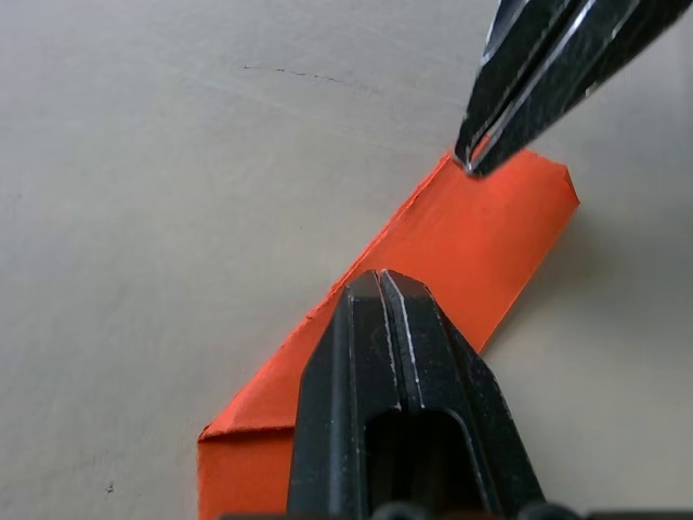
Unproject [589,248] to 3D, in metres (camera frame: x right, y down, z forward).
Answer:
(0.068, -0.003, 0.119)

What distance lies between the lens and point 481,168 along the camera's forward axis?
0.289 feet

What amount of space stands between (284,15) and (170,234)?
94 mm

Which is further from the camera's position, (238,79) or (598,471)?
(238,79)

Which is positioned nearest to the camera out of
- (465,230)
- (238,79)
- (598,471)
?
(598,471)

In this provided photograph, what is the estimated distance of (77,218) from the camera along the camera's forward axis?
0.349 ft

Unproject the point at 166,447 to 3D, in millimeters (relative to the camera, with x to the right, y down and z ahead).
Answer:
(-36, 38, 84)

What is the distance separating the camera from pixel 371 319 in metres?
0.07

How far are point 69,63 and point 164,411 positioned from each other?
0.11 m

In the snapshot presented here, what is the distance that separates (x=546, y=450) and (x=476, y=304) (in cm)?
3.5

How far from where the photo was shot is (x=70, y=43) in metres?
0.14

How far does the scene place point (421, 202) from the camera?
0.383ft

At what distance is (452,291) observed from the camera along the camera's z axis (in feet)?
0.34

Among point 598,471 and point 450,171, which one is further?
point 450,171

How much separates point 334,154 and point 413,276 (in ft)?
0.14

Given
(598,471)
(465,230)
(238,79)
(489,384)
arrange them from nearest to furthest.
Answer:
(489,384) < (598,471) < (465,230) < (238,79)

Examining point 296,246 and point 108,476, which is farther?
point 296,246

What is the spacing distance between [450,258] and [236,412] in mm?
62

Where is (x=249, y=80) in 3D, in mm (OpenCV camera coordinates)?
(-31, -56, 134)

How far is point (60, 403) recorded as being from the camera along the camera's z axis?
0.284ft

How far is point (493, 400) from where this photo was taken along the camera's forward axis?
6.3 cm

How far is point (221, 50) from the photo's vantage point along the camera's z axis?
5.50 inches

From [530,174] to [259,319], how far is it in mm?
85
